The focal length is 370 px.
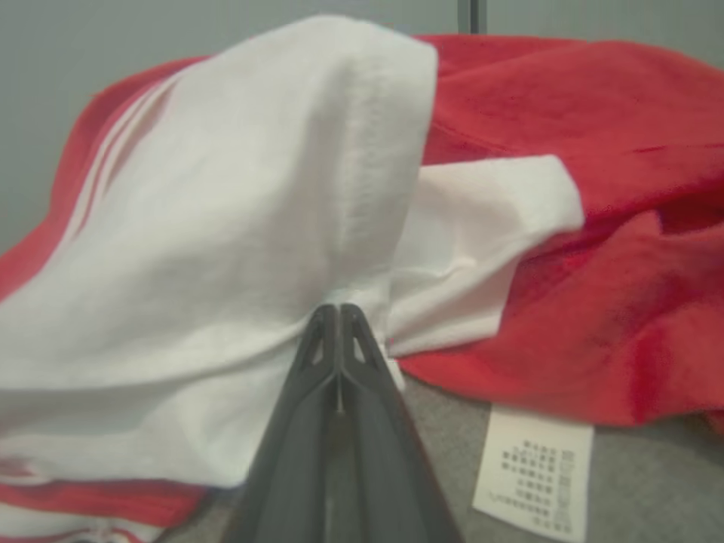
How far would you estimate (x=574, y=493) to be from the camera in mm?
86

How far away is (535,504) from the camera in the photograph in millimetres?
87

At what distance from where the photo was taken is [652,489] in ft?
0.285

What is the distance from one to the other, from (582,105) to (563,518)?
4.88 inches

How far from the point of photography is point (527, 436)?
9.4cm

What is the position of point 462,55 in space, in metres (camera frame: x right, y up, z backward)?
(0.043, 0.093, -0.163)

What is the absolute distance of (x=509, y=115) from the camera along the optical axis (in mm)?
131

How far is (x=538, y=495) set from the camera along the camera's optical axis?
8.7 cm

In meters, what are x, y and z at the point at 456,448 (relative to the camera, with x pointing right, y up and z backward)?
(0.025, -0.048, -0.098)

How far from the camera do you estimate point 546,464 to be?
0.090 metres

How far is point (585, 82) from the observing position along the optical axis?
0.419ft

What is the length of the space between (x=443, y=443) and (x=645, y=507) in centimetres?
4.9

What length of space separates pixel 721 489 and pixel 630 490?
0.022 meters

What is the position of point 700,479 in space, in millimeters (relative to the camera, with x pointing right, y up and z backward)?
(82, -50, -87)

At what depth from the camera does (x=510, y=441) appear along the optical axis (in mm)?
95
